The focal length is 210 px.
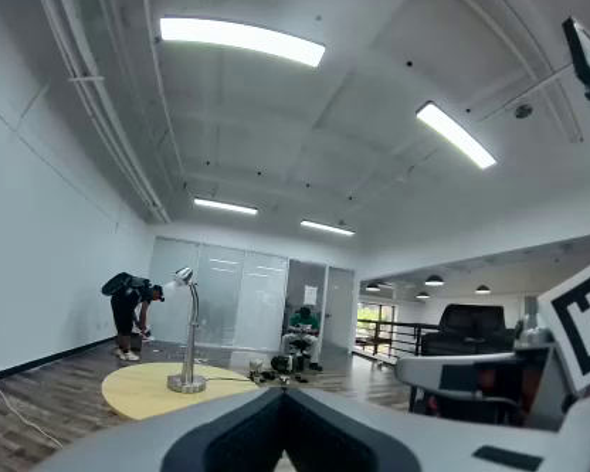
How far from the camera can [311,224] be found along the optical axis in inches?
186.69

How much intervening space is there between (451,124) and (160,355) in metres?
5.231

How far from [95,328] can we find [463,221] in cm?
693.2

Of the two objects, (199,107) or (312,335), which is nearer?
(199,107)

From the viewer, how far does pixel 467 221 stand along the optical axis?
3.529 metres

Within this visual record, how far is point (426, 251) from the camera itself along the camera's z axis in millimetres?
4299

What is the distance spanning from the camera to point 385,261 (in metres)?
5.401

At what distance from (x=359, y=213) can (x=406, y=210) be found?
1.210 metres

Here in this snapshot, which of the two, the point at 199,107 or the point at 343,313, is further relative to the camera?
the point at 343,313

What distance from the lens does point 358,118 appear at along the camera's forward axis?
3272 millimetres

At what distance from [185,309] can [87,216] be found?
2964 mm

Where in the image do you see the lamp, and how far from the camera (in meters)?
[189,339], 0.699 meters

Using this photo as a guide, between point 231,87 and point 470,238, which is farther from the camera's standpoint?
point 470,238

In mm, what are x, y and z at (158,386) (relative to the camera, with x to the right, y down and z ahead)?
(-524, 551, 586)

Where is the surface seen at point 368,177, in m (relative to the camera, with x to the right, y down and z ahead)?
(1.553, -1.274, 4.535)

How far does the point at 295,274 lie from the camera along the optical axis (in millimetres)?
5578

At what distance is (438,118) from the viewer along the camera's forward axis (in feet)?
6.253

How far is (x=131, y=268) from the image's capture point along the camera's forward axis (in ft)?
12.896
